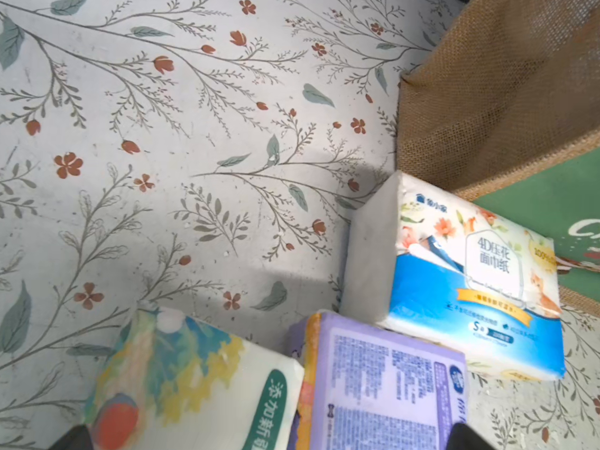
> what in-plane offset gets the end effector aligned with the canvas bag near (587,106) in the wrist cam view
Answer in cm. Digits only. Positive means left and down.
[-16.1, -6.4]
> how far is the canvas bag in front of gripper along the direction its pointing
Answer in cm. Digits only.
12.7
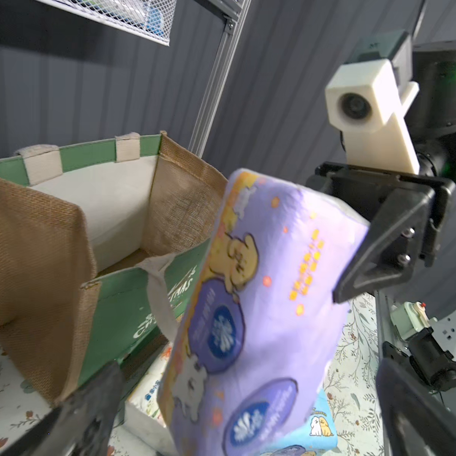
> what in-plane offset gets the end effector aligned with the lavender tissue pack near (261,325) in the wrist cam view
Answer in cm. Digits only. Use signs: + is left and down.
[-0.6, -0.4]
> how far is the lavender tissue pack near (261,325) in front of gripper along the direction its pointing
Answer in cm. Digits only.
1.8
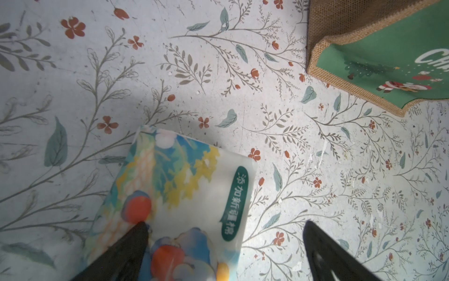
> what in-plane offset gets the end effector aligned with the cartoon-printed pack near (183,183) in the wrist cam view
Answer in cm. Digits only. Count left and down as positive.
[2.5, -2.3]
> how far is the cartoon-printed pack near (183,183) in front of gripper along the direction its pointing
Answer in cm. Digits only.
1.2
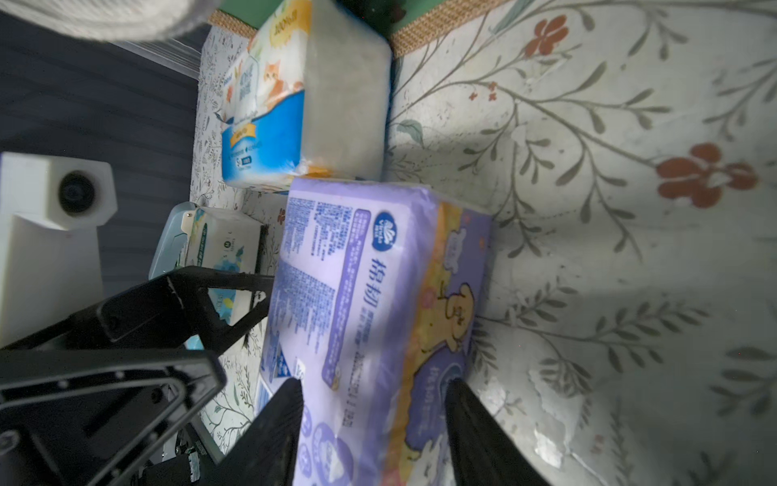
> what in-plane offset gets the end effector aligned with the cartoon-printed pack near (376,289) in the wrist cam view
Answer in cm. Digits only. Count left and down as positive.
[0.1, -3.2]
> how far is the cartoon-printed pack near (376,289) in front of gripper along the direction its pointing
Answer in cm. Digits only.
1.4
